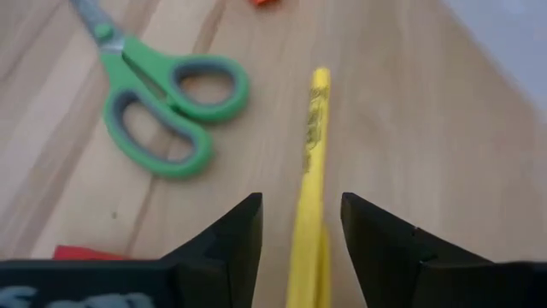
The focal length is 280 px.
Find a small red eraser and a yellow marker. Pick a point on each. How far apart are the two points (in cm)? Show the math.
Small red eraser: pixel (67, 252), depth ≈ 12.3 cm
Yellow marker: pixel (308, 293), depth ≈ 11.1 cm
Difference in the image plane ≈ 10.8 cm
Depth difference = 12.3 - 11.1 = 1.2 cm
Total distance = √(difference in the image plane² + depth difference²) = √(10.8² + 1.2²) = 10.9 cm
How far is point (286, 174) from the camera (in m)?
0.136
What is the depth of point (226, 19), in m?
0.177
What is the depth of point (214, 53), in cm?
16.7
